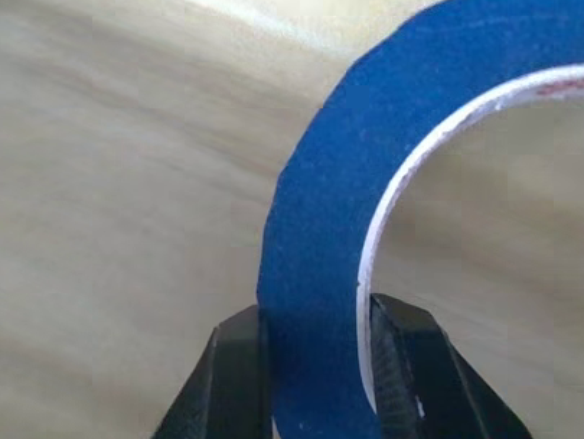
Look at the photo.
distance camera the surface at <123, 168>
Looks like 130 mm.
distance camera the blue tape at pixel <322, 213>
Looks like 96 mm.
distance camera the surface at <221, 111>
Looks like 132 mm.
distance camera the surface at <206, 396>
Looks like 71 mm.
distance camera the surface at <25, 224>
Looks like 129 mm.
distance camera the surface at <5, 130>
Looks like 130 mm.
